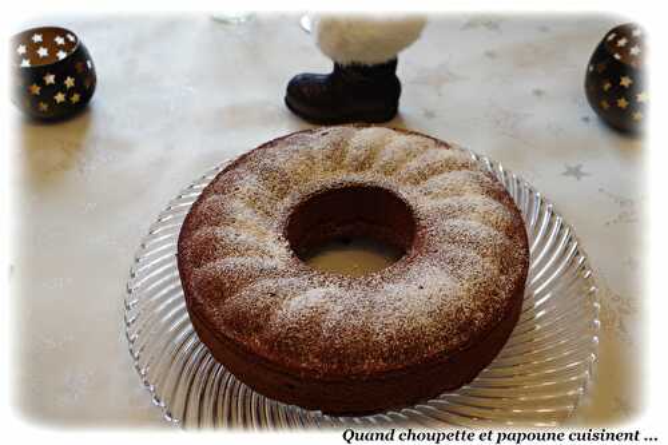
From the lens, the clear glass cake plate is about 74.0cm away.
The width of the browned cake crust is 23.4cm.
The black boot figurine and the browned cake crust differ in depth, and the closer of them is the browned cake crust.
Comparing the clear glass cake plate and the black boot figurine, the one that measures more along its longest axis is the clear glass cake plate.
